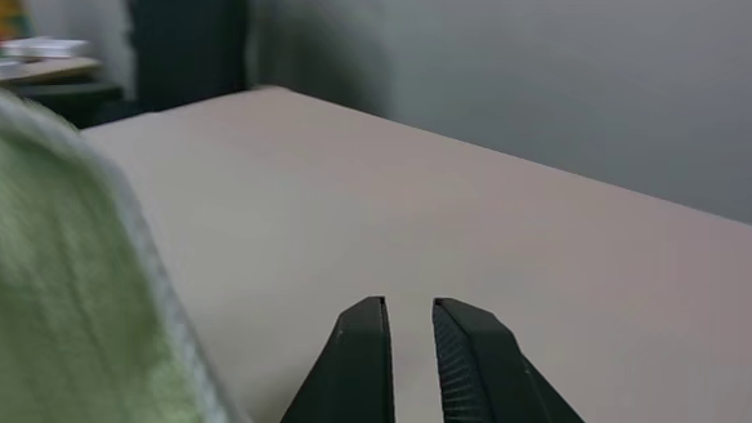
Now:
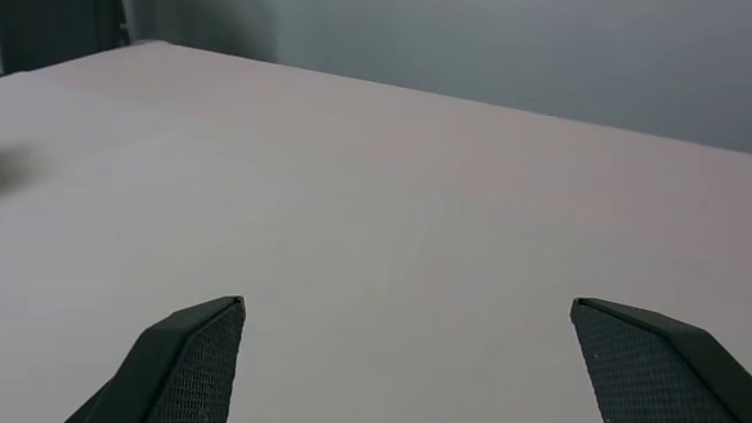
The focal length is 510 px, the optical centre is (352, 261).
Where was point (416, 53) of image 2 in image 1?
[528, 116]
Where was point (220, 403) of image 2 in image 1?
on the gripper
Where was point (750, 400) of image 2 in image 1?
on the gripper
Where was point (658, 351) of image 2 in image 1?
on the gripper
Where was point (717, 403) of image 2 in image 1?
on the gripper
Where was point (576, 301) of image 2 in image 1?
on the gripper
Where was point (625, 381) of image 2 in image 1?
on the gripper
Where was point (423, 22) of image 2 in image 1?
[538, 87]
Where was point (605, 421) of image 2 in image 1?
on the gripper
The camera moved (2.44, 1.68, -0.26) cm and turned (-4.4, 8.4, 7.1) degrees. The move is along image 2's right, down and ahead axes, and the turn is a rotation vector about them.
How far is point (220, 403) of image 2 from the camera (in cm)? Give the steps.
Match in image 1: it moves with the camera, so can't triangulate
Estimated depth ≈ 8.8 cm
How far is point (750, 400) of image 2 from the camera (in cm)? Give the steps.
Match in image 1: it moves with the camera, so can't triangulate
Estimated depth ≈ 6.3 cm
